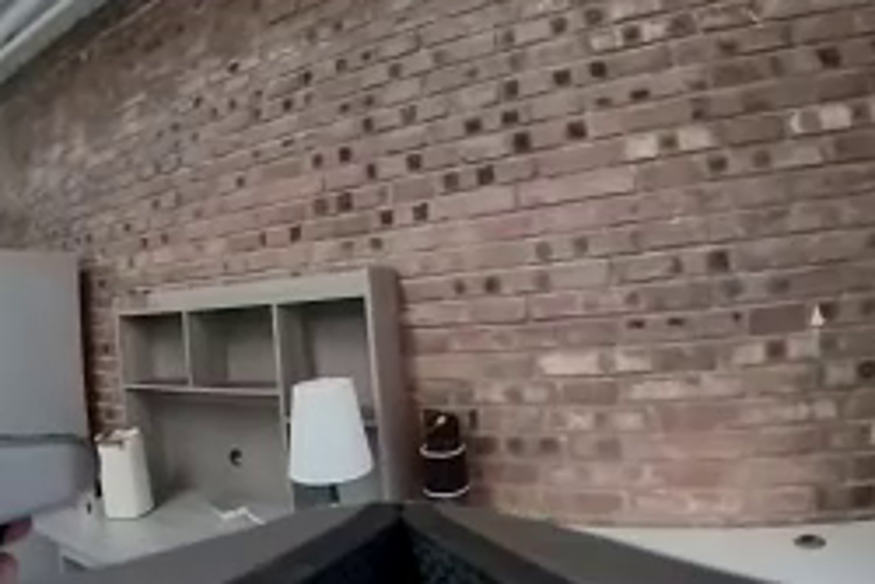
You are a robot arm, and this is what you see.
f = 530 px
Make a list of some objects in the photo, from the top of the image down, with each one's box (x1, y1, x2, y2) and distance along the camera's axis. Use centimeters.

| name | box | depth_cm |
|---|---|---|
| white table lamp | [287, 378, 374, 504] | 92.1 |
| black cylindrical object | [420, 413, 469, 500] | 102.1 |

